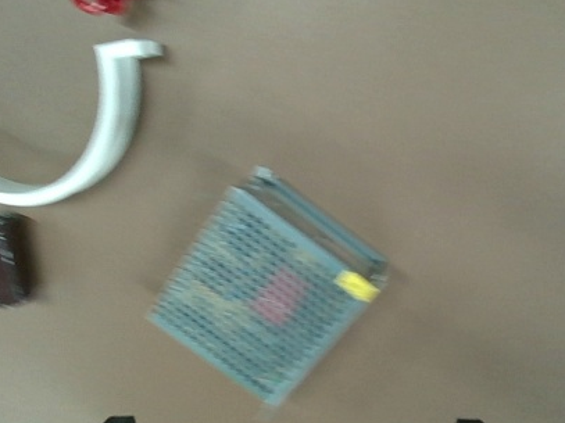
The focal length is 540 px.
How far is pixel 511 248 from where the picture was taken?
315 mm

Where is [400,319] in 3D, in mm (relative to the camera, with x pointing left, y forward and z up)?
(-77, 344, -71)

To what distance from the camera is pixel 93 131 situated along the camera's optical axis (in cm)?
36.3

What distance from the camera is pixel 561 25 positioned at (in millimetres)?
279

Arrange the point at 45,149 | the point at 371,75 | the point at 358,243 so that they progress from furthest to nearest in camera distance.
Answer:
the point at 45,149, the point at 358,243, the point at 371,75

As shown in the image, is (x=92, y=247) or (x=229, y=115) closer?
(x=229, y=115)

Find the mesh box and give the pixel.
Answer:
(265, 293)

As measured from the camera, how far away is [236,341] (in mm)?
341

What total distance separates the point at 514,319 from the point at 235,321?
176 mm

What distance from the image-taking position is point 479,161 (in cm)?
30.7

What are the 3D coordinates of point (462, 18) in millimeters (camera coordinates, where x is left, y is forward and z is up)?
(-98, 290, 105)

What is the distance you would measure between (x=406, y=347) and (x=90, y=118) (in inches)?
10.00

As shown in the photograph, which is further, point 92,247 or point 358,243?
point 92,247

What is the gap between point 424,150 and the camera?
0.31 metres

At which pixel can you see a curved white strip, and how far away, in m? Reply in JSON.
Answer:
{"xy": [24, 194], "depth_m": 0.368}

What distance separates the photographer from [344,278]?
0.30 m

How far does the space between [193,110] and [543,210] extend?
219 millimetres

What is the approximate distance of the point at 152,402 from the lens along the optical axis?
0.41 metres

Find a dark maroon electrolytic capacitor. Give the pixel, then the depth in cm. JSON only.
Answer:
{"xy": [3, 260], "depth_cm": 38.6}

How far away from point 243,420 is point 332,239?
168 millimetres
